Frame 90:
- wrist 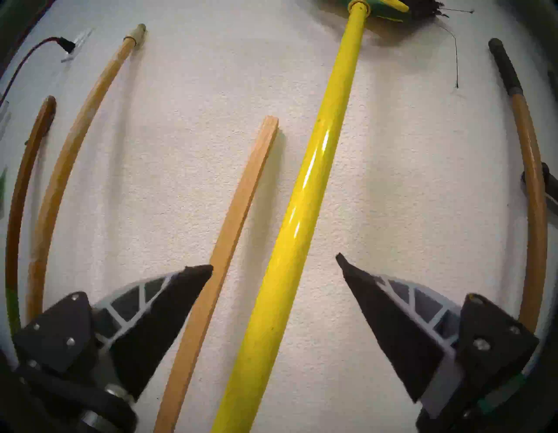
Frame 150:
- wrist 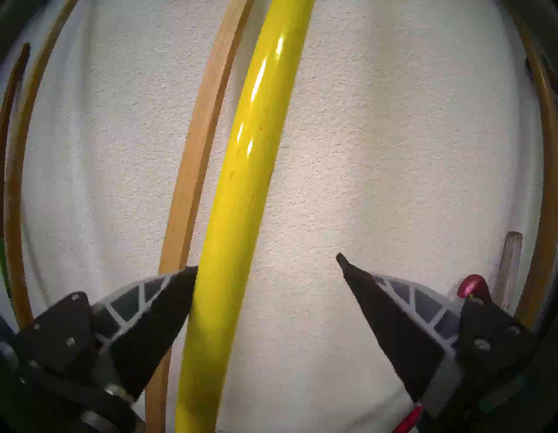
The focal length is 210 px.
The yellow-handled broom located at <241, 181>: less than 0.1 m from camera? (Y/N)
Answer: Y.
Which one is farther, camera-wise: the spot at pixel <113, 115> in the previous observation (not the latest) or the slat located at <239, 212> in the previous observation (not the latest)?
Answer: The spot at pixel <113, 115> in the previous observation (not the latest).
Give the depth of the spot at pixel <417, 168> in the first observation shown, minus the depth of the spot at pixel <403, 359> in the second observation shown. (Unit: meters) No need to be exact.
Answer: 0.23 m.
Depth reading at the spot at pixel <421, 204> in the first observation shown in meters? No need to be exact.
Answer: 0.28 m.
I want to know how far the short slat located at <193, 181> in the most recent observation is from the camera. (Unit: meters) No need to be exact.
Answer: 0.19 m.
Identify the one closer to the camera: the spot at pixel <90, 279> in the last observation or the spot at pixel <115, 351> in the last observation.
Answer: The spot at pixel <115, 351> in the last observation.
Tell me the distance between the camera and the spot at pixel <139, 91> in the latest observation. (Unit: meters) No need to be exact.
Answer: 0.24 m.
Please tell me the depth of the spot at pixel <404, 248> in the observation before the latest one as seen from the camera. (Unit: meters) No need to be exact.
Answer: 0.28 m.
